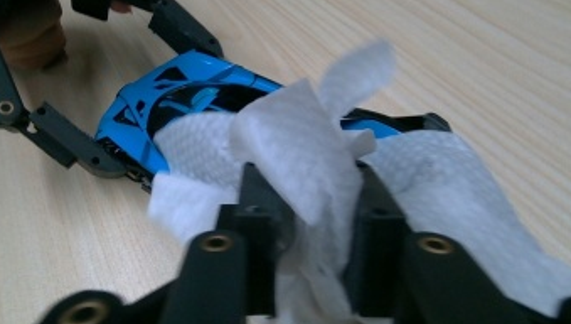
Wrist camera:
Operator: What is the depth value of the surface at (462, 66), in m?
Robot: 0.182
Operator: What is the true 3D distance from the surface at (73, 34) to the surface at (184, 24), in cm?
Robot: 11.4
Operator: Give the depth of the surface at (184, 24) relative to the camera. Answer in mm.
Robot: 171
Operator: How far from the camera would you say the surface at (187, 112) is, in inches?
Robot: 6.0
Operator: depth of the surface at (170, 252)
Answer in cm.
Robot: 14.1
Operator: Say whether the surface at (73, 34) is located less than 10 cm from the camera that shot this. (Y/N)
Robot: N
